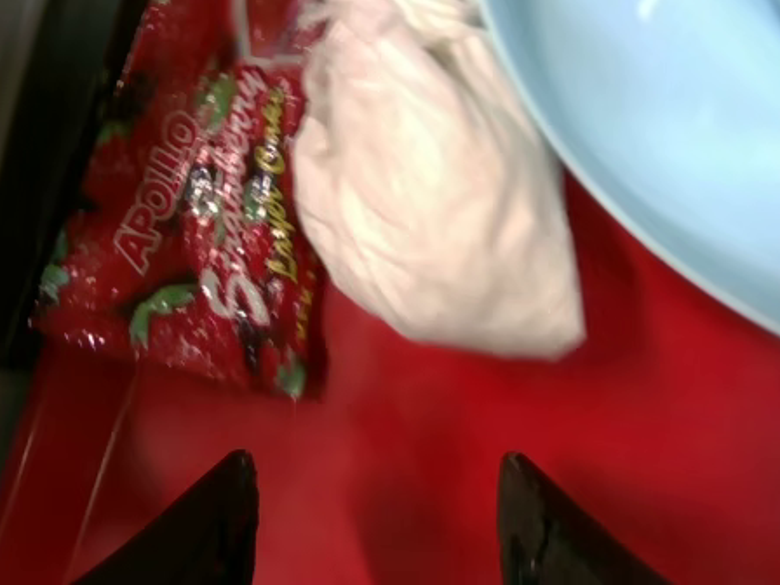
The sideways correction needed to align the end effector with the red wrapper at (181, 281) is 3.4 centimeters left.
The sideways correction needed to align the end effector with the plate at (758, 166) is 6.5 centimeters right.
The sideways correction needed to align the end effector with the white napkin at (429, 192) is 0.7 centimeters right.
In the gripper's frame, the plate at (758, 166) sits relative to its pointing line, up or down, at 4.8 centimeters up.
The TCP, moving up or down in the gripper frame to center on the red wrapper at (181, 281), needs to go 2.8 centimeters up.
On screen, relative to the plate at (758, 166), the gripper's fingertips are lower.
